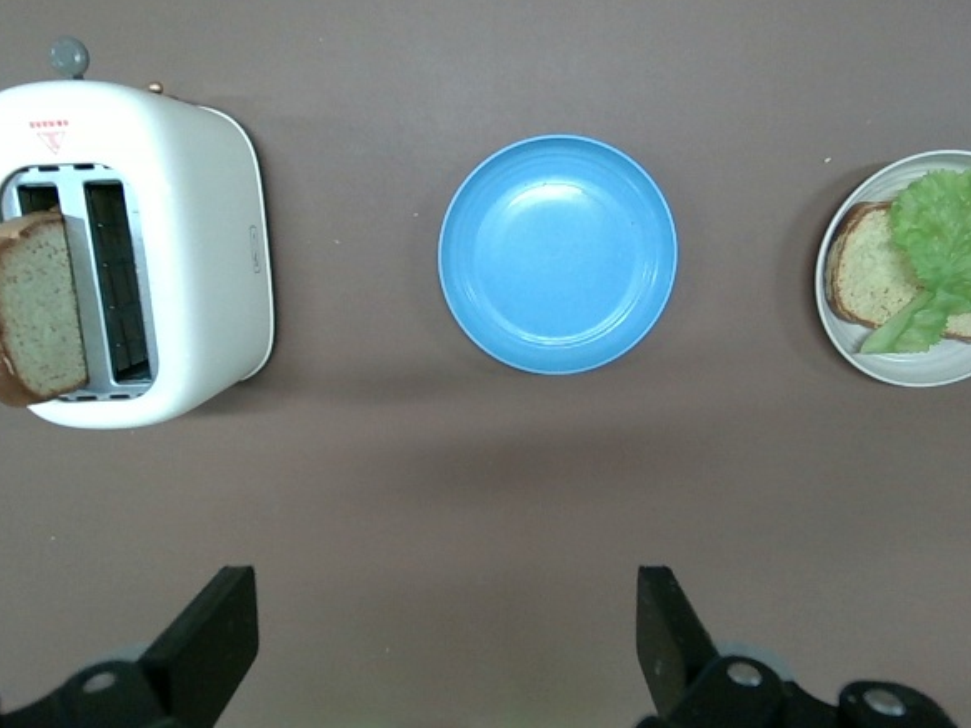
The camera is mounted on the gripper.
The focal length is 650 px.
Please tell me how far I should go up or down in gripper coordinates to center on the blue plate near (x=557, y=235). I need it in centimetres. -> up by 11.3 cm
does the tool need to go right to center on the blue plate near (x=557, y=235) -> yes
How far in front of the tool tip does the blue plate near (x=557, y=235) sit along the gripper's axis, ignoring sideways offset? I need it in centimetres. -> 40.0 cm
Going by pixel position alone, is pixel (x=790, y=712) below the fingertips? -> yes
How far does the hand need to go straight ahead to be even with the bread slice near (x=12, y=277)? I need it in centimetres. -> 19.7 cm
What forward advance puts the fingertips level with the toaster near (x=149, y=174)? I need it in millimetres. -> 246 mm
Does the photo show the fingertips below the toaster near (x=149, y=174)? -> yes
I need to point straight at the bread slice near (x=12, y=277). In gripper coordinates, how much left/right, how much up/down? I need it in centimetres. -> left by 25.5 cm, then up by 7.7 cm
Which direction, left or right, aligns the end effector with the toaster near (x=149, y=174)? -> left
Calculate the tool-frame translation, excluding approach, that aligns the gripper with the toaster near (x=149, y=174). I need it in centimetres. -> left by 20.1 cm, then up by 14.1 cm
